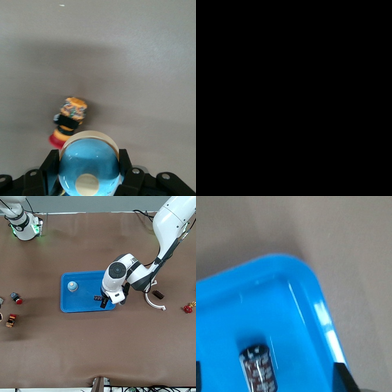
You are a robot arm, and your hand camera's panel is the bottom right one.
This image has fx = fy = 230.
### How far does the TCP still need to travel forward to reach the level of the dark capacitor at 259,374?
4.2 centimeters.

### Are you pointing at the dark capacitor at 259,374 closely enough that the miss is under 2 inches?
Yes.

